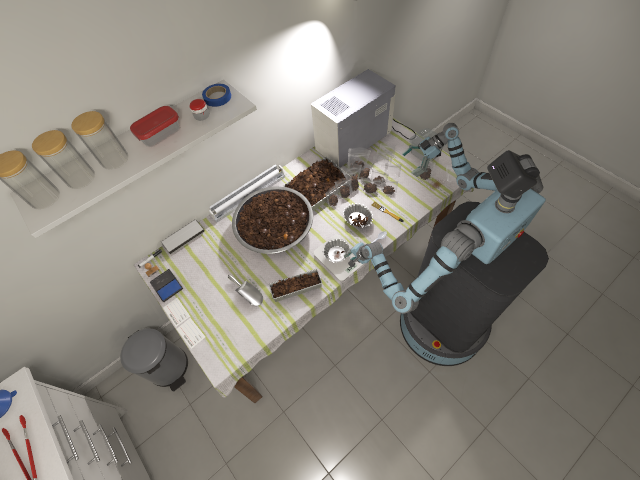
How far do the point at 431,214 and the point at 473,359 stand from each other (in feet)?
3.178

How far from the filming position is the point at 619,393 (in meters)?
2.164

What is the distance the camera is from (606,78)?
2539mm

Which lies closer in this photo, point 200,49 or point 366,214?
point 200,49

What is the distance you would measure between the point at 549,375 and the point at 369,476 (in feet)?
3.933

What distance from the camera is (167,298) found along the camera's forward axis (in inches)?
71.30

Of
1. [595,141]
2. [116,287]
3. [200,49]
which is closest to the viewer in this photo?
[200,49]

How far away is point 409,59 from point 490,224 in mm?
1520

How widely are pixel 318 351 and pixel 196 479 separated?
95.4cm

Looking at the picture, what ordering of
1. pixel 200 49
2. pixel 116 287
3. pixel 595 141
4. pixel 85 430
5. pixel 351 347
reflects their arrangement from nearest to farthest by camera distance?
pixel 200 49 → pixel 85 430 → pixel 116 287 → pixel 351 347 → pixel 595 141

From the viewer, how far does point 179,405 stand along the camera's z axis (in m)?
2.287

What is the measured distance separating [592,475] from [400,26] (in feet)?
8.553

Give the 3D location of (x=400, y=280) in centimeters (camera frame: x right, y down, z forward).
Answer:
(55.5, 27.9, 262.6)

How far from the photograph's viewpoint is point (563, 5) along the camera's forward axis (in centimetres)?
248.6

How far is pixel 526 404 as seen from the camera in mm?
2165

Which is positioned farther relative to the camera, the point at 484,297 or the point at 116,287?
the point at 116,287

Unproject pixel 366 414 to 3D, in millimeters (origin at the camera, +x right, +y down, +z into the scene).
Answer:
(268, 1005, 2193)

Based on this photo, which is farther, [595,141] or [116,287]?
[595,141]

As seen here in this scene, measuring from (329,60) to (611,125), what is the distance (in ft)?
7.023

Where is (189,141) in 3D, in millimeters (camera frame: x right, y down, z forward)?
(-487, -368, 1421)

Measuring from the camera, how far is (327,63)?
6.412 feet

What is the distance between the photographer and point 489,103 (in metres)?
3.354

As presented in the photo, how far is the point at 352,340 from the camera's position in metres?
2.426
